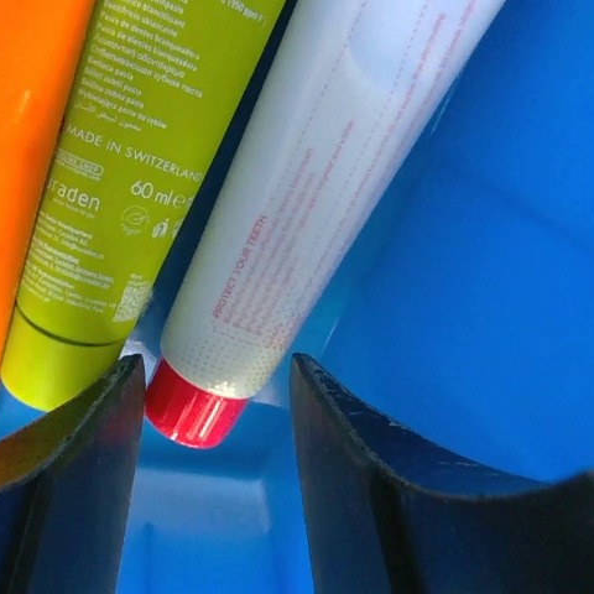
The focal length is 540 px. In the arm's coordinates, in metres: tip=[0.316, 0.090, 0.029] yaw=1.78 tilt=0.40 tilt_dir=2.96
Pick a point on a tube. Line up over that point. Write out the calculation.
Tube: pixel (371, 56)
Going straight down, the gripper lands at: (214, 365)
Error right in the image ≈ 0.029 m
Error up in the image ≈ 0.080 m
Image right, in the arm's axes = (cos(yaw), sin(yaw)) = (cos(1.78), sin(1.78)) = (-0.208, 0.978)
Image up, in the arm's axes = (-sin(yaw), cos(yaw)) = (-0.978, -0.208)
Move = error right × image right + error up × image up = 0.029 × (-0.208, 0.978) + 0.080 × (-0.978, -0.208) = (-0.084, 0.012) m
Goal = tip + move = (0.316, 0.090) + (-0.084, 0.012) = (0.232, 0.102) m
Length of the move = √((-0.084)² + 0.012²) = 0.085 m
Lined up before moving (within 0.02 m)? 0.085 ≥ 0.02, so no
